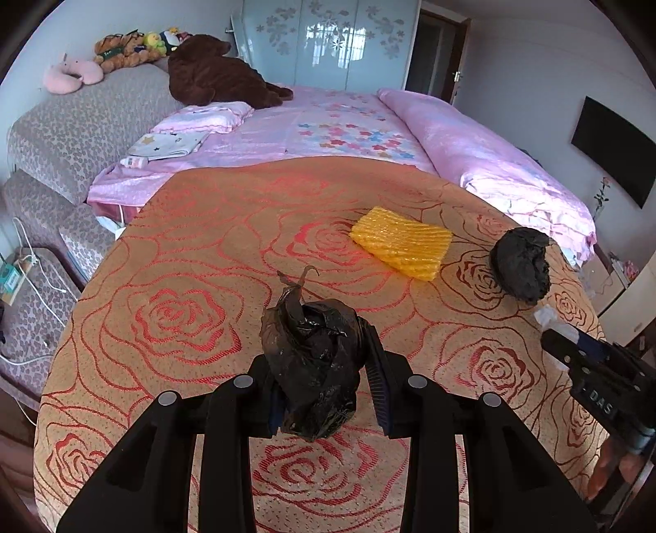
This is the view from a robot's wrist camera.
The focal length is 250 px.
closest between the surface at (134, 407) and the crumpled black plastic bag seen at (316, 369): the crumpled black plastic bag seen at (316, 369)
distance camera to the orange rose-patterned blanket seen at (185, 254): 18 centimetres
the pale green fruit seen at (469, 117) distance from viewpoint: pale green fruit not visible
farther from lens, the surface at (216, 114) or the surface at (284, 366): the surface at (216, 114)
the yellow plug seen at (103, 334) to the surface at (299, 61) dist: yellow plug not visible
